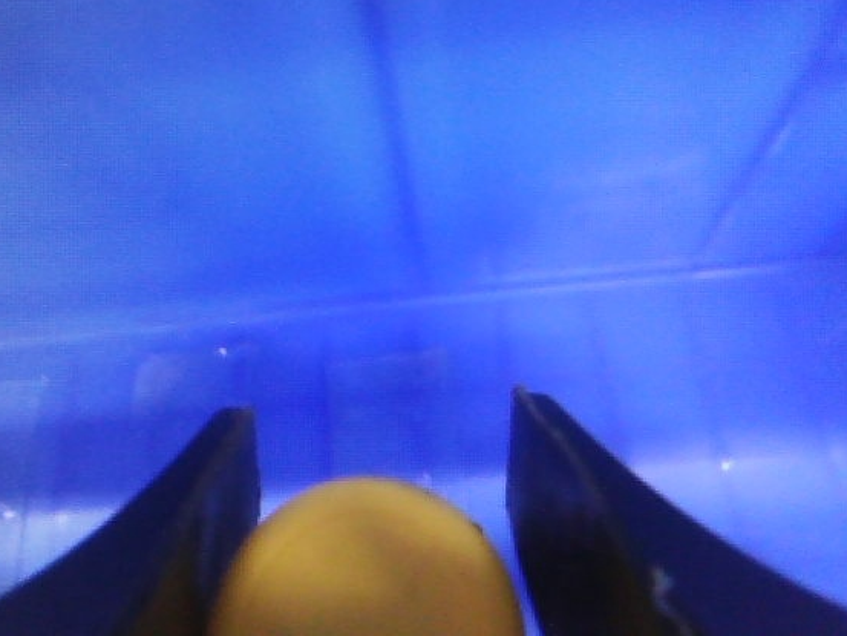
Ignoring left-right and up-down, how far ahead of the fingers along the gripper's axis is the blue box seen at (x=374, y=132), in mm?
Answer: 33 mm.
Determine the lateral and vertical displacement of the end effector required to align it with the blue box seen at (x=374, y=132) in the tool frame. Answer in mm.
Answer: Left by 2 mm, then up by 44 mm.
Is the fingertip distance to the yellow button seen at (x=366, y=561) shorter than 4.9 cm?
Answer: Yes.
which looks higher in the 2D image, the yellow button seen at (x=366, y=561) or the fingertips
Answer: The fingertips.
